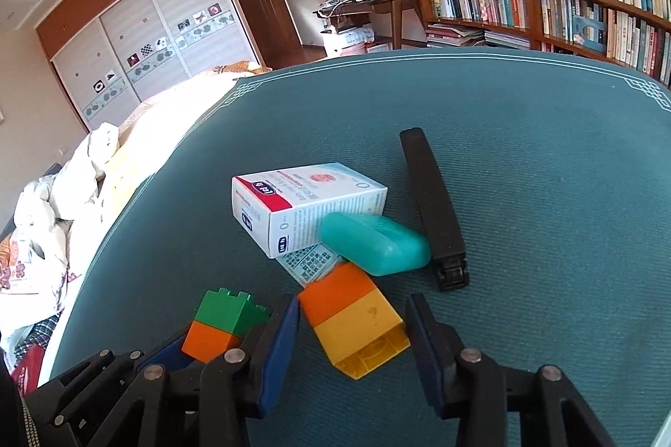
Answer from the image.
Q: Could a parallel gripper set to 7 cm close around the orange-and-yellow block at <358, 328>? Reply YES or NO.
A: YES.
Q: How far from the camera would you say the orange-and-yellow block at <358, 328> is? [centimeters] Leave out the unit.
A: 10.5
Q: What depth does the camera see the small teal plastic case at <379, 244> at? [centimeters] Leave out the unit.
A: 11.4
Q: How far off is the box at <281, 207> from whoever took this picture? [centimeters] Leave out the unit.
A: 11.8
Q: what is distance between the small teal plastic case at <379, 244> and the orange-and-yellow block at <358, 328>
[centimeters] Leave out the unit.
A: 3.4
